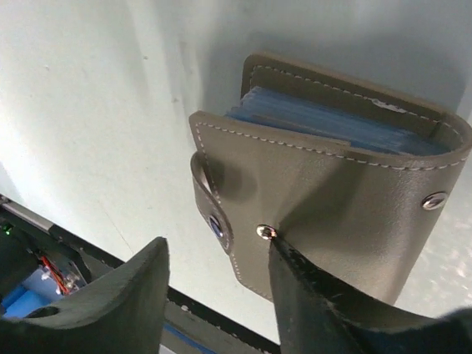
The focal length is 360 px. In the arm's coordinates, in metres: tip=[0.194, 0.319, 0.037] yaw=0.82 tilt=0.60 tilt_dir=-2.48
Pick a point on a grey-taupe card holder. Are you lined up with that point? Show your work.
Grey-taupe card holder: pixel (351, 200)
Going straight down, the gripper lands at: (226, 235)
Offset right in the image ≈ 0.043 m
Offset up in the image ≈ 0.044 m
Image right, in the arm's axes = (cos(yaw), sin(yaw)) = (cos(0.82), sin(0.82)) = (0.682, 0.731)
Image up, in the arm's axes = (-sin(yaw), cos(yaw)) = (-0.731, 0.682)
Move = offset right × image right + offset up × image up = 0.043 × (0.682, 0.731) + 0.044 × (-0.731, 0.682) = (-0.003, 0.061) m
Target = tip + move = (0.194, 0.319) + (-0.003, 0.061) = (0.191, 0.380) m
Length of the move = √((-0.003)² + 0.061²) = 0.061 m
Lined up (within 0.02 m)? 0.061 ≥ 0.02, so no
